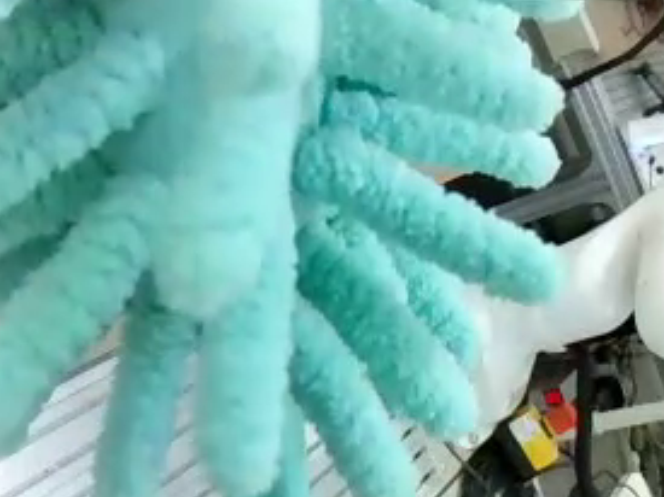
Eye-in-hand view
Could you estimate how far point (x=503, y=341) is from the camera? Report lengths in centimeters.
101.4
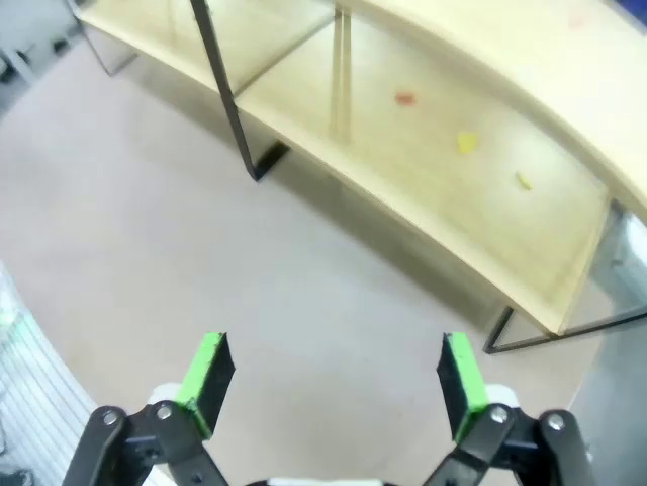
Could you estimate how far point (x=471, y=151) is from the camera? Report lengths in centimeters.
34.2
